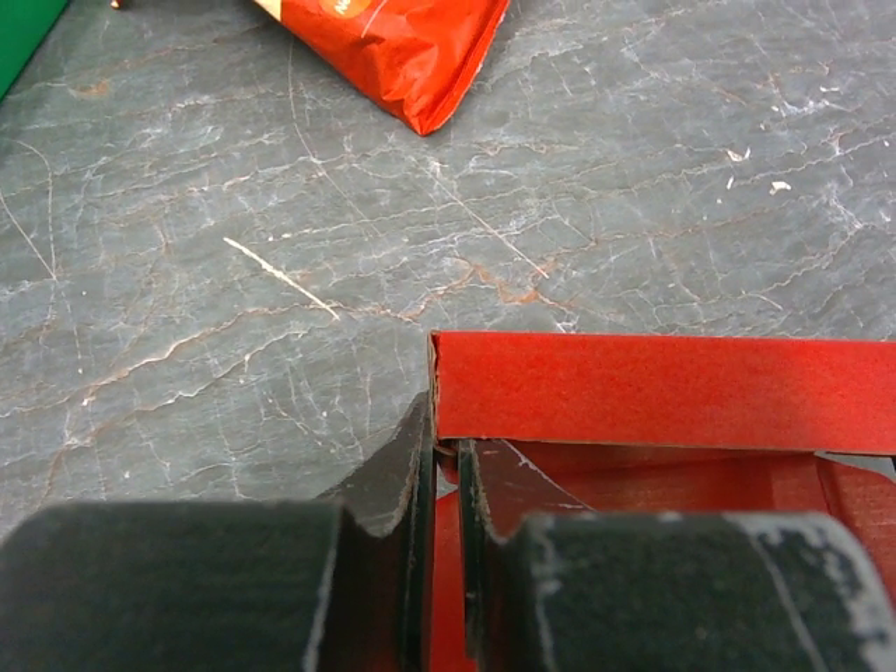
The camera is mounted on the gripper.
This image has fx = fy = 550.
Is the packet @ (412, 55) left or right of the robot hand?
Left, that's it.

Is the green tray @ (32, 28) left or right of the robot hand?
Left, that's it.

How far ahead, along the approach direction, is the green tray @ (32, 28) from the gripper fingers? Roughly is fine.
I'd say 24 cm.

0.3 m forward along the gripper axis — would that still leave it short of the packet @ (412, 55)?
No.

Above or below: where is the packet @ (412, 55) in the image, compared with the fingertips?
In the image, the packet @ (412, 55) is above the fingertips.

